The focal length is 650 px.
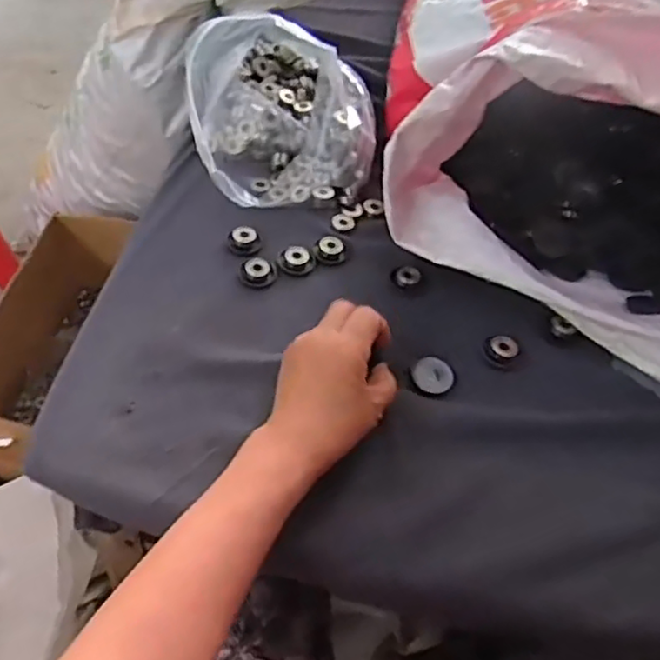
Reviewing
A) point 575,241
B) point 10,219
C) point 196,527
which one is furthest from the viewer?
point 10,219

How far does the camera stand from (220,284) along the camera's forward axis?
1.871 ft

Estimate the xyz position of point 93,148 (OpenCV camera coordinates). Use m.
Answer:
(-0.364, -0.280, 0.953)

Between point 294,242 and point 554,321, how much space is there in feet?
0.783

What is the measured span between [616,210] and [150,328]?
479 mm

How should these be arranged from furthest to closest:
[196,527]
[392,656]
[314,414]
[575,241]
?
[392,656] > [575,241] > [314,414] > [196,527]

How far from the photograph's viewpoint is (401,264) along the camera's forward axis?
59.7cm

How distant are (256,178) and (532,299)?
29.0 centimetres

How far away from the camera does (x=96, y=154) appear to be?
0.955 metres

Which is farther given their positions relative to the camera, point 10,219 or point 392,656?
point 10,219

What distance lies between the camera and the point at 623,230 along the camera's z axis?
0.690 m

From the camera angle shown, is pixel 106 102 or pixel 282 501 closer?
pixel 282 501

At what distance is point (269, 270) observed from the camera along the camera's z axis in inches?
22.97

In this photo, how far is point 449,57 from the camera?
656mm

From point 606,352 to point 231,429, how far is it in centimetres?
32.3

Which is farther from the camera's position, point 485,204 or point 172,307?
point 485,204

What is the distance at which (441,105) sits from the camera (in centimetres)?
52.6

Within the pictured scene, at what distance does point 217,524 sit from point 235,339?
18.2cm

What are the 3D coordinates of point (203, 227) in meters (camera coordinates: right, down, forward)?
(-0.118, -0.096, 0.592)

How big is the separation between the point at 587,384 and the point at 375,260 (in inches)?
8.00

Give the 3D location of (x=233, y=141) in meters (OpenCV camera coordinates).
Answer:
(-0.101, -0.198, 0.663)

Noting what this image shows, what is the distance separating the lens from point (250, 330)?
0.541 meters

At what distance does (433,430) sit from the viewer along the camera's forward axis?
0.512 metres
